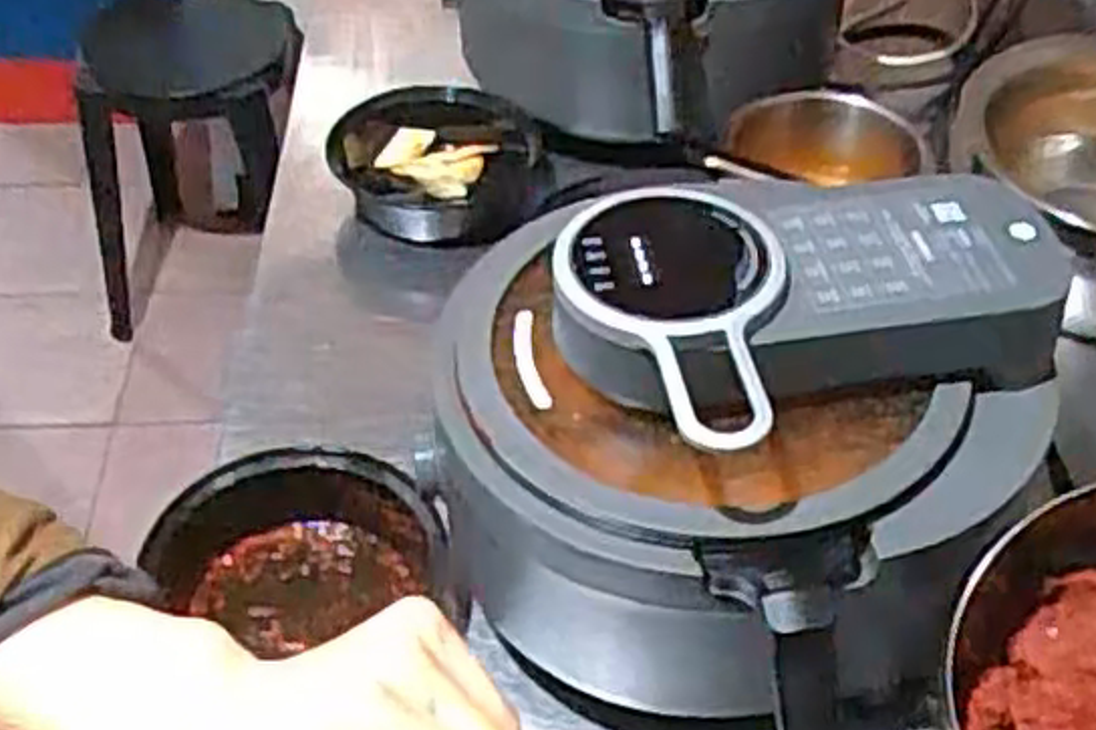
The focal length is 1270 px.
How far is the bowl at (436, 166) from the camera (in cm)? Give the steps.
Edges: (327, 166), (549, 166)
Actual span ≈ 18.4 cm
Apparent span = 549 - 327 = 222 px
Distance = focal length · actual span / apparent span = 1270 · 18.4 / 222 = 105.3 cm
